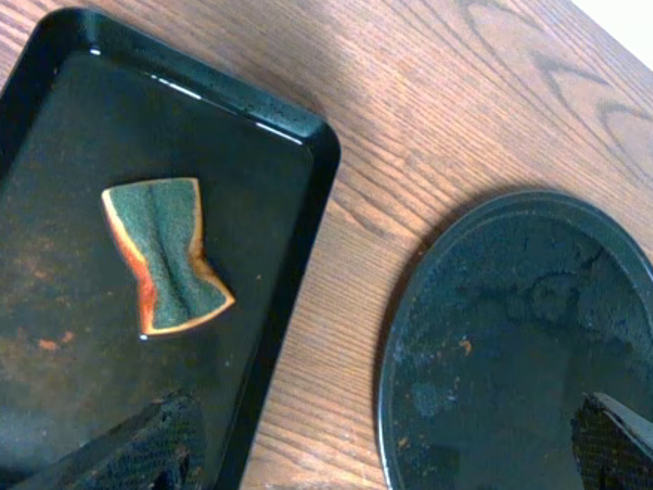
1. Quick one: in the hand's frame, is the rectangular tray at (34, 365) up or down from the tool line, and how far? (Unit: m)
down by 0.110 m
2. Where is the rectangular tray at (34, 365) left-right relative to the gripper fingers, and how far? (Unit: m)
left by 0.203 m
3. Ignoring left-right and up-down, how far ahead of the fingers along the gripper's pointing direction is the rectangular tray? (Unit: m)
0.144 m
